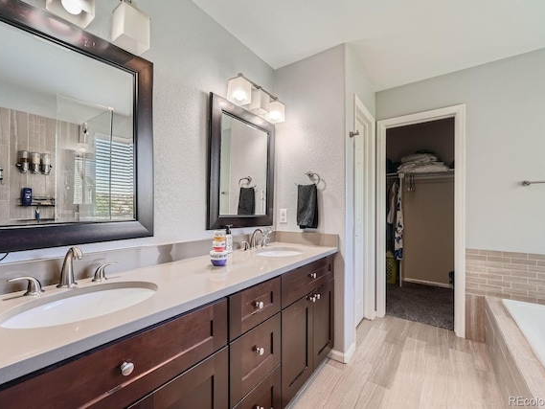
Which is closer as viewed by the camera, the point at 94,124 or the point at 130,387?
the point at 130,387

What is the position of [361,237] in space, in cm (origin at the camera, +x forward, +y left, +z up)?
(248, -86, -32)

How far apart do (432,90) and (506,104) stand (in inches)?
23.3

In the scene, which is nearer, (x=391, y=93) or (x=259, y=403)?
(x=259, y=403)

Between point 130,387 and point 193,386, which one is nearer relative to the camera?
point 130,387

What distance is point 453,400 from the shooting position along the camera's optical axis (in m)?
1.59

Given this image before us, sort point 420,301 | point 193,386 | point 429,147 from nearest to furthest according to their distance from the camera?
point 193,386 → point 420,301 → point 429,147

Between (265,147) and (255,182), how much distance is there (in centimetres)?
34

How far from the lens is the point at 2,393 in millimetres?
469

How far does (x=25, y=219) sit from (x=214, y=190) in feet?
3.05

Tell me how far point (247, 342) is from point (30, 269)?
34.6 inches

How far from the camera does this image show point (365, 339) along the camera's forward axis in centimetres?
230

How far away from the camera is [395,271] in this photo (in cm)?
380

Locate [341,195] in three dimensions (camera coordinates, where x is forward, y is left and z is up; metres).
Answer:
(1.98, -0.53, 0.07)

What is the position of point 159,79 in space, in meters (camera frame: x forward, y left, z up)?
(1.35, 0.62, 0.68)

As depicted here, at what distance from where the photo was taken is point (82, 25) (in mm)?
1020

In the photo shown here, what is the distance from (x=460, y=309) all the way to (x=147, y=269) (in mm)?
2654

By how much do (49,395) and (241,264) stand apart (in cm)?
90

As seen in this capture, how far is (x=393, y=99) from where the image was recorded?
2.75 m

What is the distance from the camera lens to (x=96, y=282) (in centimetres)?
98

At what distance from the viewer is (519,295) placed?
2.16 m

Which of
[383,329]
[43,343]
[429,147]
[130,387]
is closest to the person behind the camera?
[43,343]

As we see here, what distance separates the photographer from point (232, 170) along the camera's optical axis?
183cm
